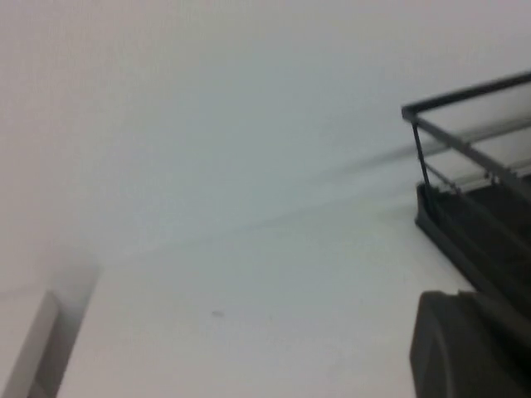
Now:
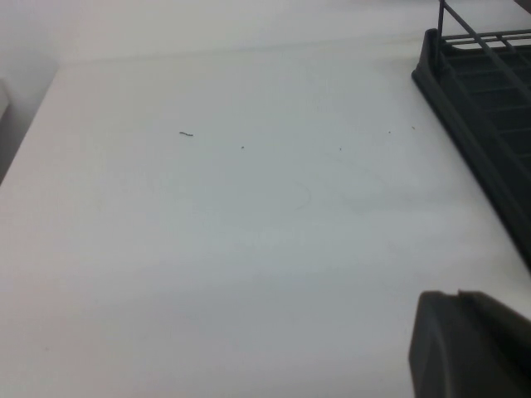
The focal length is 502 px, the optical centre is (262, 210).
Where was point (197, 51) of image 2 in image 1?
[219, 234]
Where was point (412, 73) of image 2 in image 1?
[415, 220]
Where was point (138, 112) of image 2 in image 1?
[174, 302]
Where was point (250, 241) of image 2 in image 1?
out of view
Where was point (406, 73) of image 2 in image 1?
[409, 219]
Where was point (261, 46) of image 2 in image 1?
[274, 218]
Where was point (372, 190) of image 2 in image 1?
[400, 345]
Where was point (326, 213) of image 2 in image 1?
[361, 378]
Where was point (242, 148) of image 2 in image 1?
[271, 321]
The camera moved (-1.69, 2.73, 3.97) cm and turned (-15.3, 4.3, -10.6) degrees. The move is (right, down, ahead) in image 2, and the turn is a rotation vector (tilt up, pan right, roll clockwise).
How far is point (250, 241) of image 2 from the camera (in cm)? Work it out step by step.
Same point in image 1: out of view, so can't triangulate
Estimated depth: about 34.3 cm
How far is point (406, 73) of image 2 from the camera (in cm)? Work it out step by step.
Same point in image 1: (409, 219)
Lens distortion: small
Without the rotation = (409, 219) rotated by (15.3, -4.3, 10.6) degrees = (380, 108)
Shift in y = 108 - 73 = 35 px
Pixels from centre = 108 - 210 = -102 px
Depth = (focal length * move down - pixels from centre * move ahead) / shift = (502 * 2.73 - (-102) * 3.97) / 35 = (1370.46 - (-404.94)) / 35 = 1775.4 / 35 = 50.7 cm
